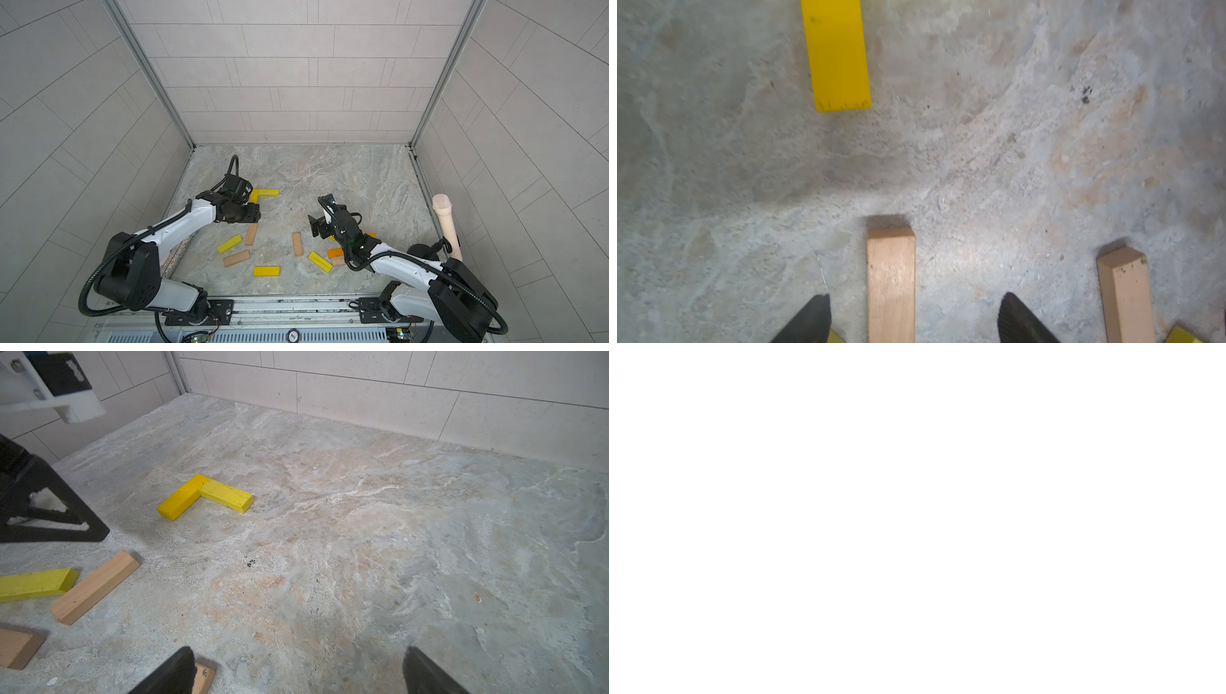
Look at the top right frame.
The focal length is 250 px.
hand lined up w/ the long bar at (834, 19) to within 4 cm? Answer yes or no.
No
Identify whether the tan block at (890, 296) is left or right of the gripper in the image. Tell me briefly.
Left, no doubt.
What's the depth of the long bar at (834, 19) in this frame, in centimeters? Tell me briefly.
12.6 cm.
